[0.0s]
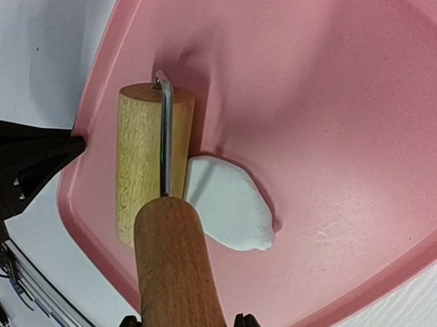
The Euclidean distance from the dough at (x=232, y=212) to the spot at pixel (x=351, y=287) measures 82 mm.
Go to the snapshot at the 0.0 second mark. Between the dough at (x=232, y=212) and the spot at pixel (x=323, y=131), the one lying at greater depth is the dough at (x=232, y=212).
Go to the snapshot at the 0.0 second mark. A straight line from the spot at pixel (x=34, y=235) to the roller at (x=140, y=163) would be 318 mm long.
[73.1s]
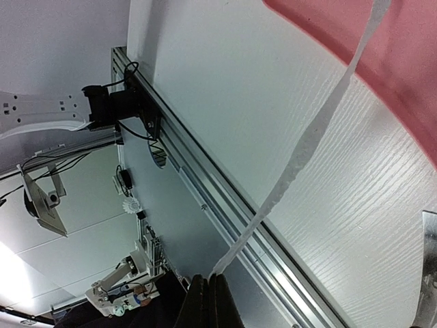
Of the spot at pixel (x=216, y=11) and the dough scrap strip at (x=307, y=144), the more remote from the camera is the spot at pixel (x=216, y=11).
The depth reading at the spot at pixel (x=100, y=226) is 1558 mm.
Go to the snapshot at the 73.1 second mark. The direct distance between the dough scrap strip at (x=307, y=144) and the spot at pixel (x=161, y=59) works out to 314 mm.
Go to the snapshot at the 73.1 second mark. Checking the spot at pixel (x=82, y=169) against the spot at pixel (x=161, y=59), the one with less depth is the spot at pixel (x=161, y=59).
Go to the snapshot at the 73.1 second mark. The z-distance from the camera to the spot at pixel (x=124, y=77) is 516 mm.
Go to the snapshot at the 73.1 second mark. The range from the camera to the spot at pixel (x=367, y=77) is 138 mm.
